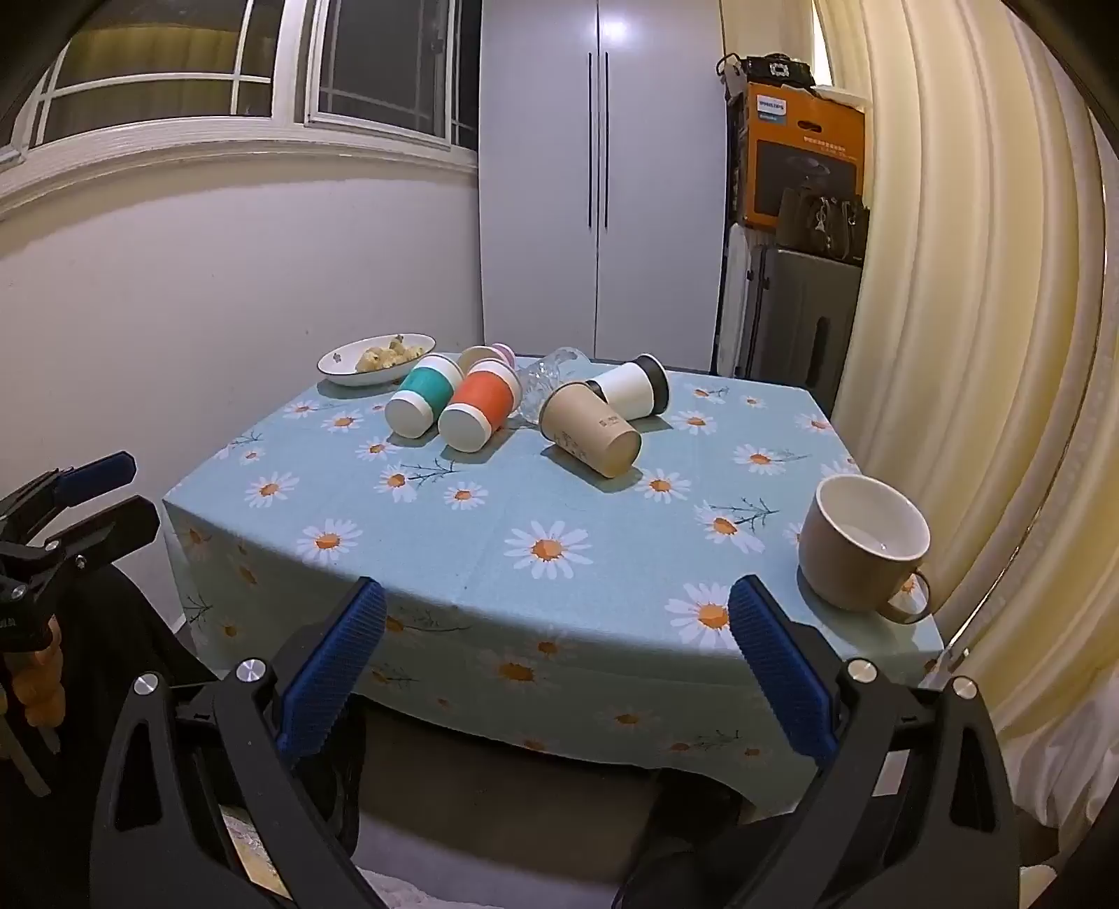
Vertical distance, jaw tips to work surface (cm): 12.9
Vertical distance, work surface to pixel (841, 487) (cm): 6.2
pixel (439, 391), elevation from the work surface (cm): 4.4
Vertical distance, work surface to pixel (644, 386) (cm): 5.0
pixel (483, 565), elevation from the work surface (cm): 0.0
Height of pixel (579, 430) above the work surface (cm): 4.2
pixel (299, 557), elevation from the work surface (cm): 0.0
